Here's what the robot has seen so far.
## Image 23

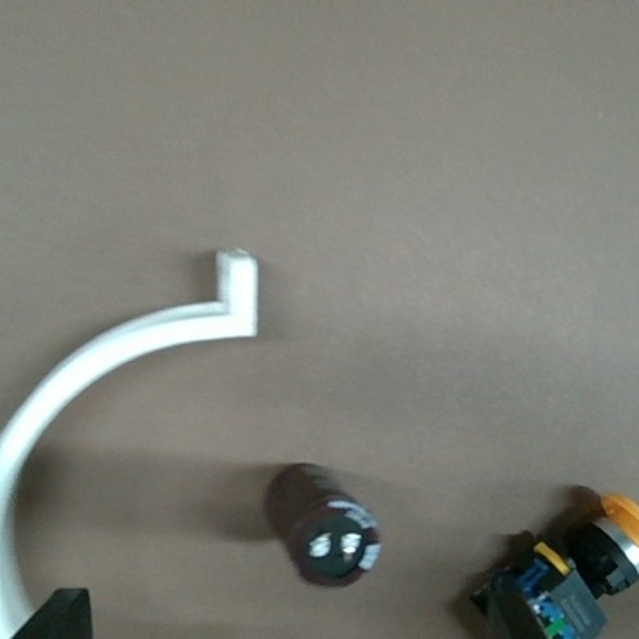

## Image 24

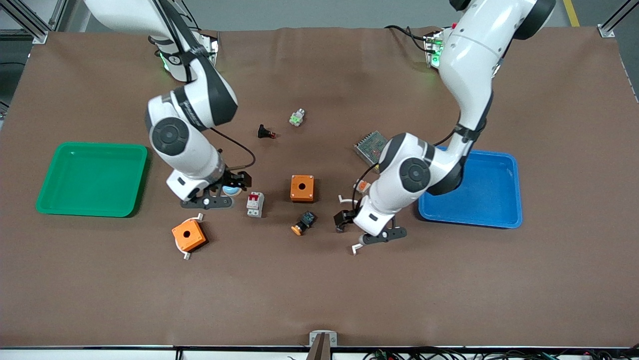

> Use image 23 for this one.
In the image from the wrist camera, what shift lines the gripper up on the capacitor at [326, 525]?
0.3 inches to the right, then 0.5 inches up
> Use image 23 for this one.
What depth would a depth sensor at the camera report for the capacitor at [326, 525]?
Approximately 8.2 inches
